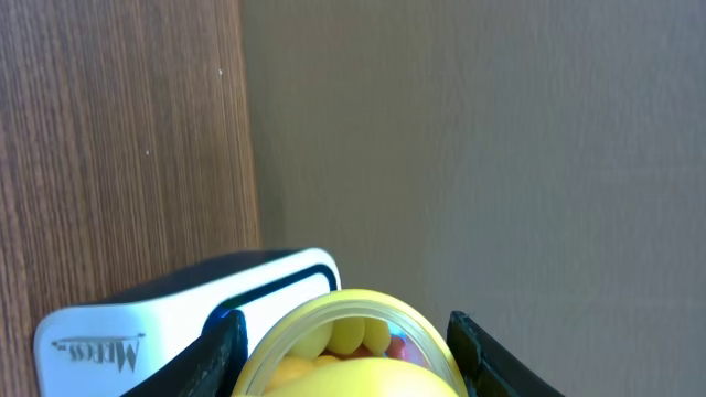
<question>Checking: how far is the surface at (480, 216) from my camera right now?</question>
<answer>259 millimetres</answer>
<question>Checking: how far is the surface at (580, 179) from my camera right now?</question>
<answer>237 millimetres</answer>
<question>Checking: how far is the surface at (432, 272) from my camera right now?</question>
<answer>273 millimetres</answer>
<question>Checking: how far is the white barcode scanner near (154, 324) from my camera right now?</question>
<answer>132 millimetres</answer>
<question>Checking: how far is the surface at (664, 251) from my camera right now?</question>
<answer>225 millimetres</answer>
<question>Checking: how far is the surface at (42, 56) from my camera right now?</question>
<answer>152 millimetres</answer>
